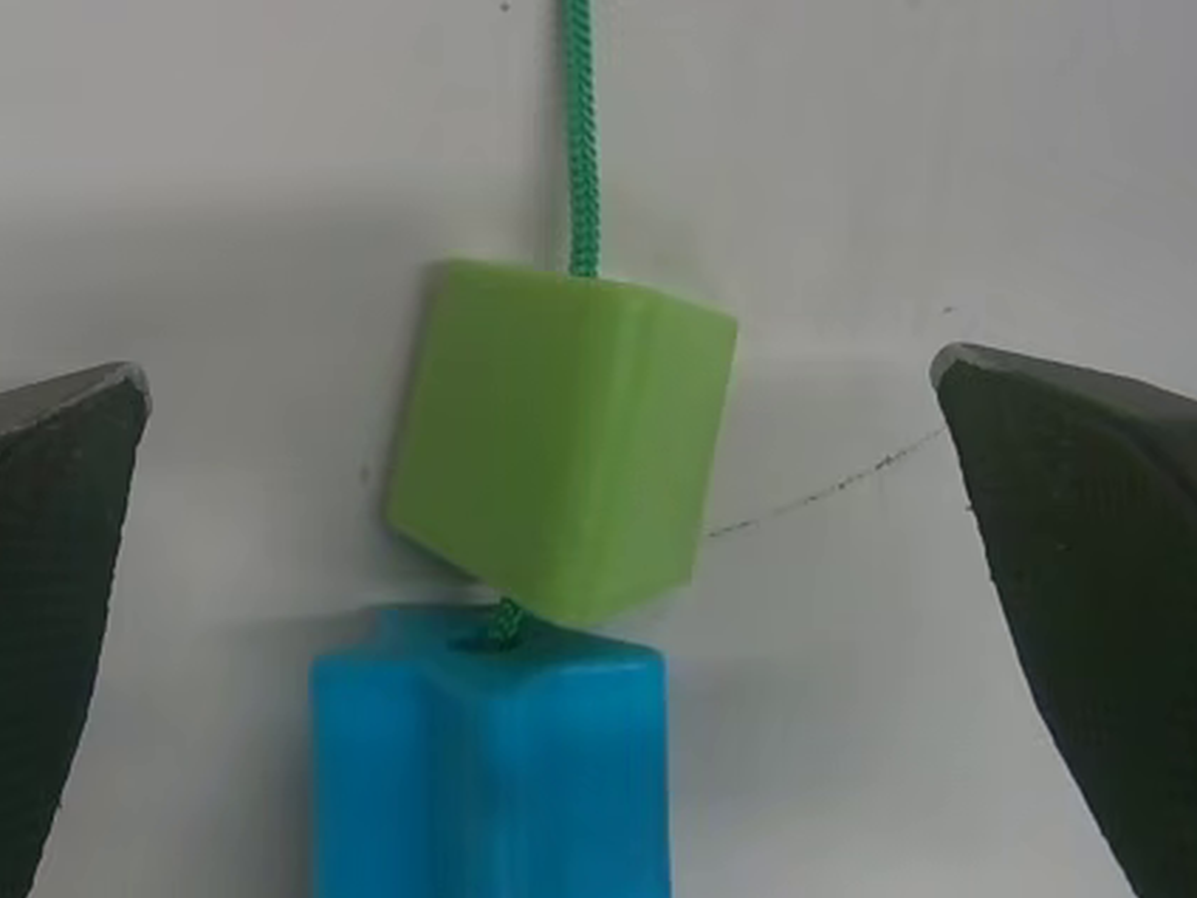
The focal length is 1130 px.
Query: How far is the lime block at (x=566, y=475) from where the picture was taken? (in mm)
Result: 99 millimeters.
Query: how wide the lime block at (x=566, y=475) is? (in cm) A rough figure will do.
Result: It measures about 3 centimeters.
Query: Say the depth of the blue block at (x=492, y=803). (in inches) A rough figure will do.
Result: 4 inches or so.
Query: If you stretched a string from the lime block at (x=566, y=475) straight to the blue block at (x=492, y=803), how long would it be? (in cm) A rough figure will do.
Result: Best guess: 3 centimeters.
